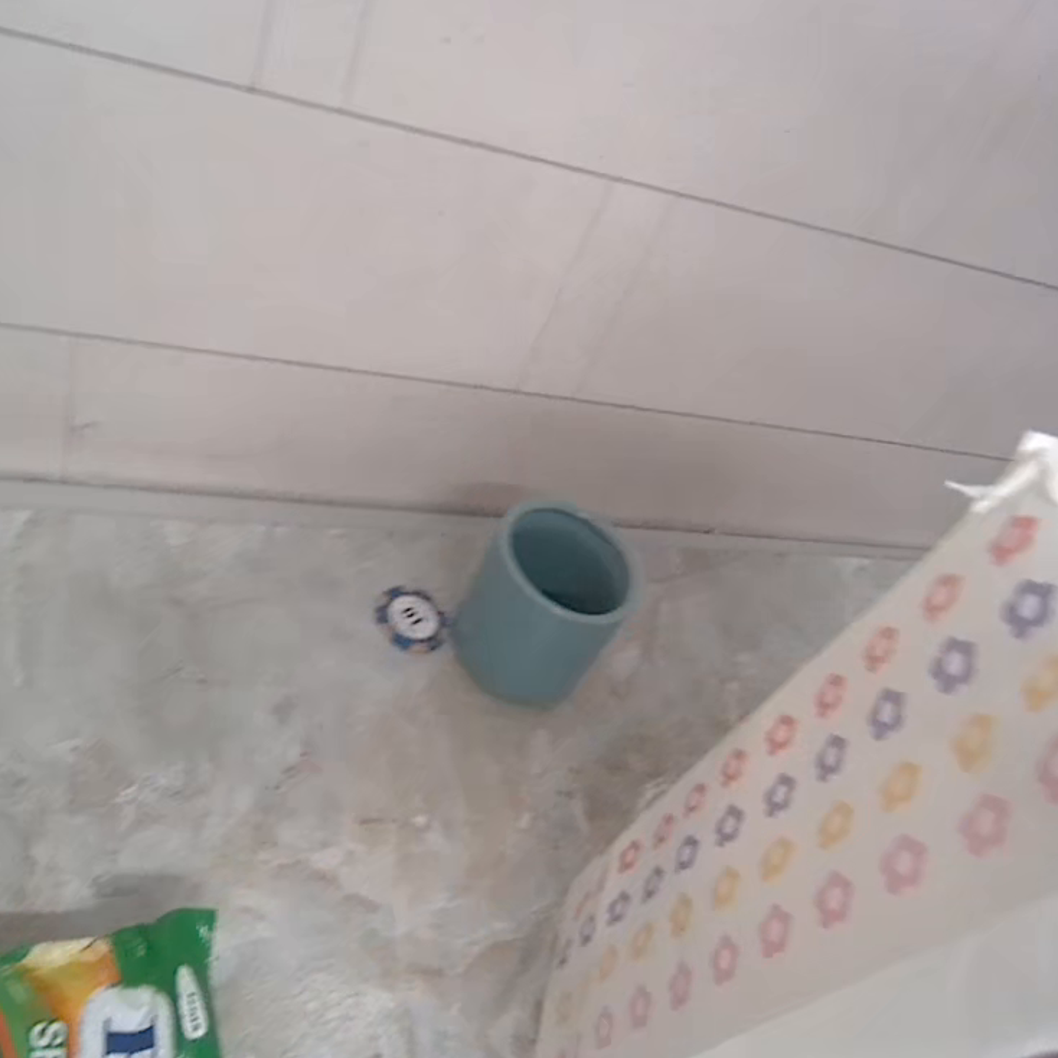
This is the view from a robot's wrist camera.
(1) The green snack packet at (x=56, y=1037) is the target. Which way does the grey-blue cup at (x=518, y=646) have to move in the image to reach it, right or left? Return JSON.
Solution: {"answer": "left"}
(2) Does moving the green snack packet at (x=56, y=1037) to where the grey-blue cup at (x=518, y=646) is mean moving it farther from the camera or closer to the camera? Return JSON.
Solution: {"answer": "farther"}
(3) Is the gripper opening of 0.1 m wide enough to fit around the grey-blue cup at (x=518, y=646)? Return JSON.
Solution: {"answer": true}
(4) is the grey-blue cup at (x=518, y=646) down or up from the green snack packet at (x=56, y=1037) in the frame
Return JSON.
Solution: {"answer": "up"}
